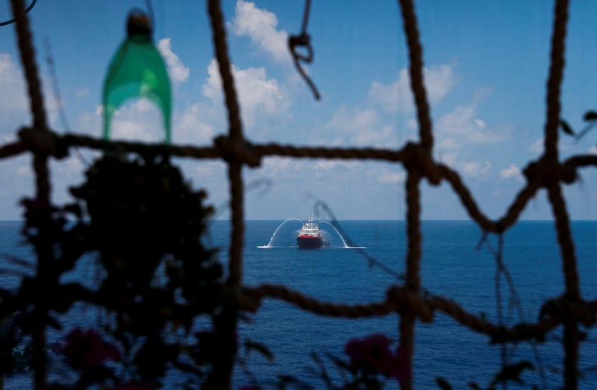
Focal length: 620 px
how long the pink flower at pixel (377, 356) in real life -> Around 3.4 inches
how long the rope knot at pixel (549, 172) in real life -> Around 2.7 inches
